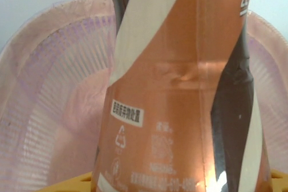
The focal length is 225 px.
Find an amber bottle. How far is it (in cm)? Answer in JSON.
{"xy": [184, 100], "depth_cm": 5.5}
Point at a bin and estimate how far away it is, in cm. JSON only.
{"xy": [47, 83], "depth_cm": 22.3}
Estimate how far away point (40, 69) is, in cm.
20.9
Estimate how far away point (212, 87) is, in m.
0.057
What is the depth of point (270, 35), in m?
0.207
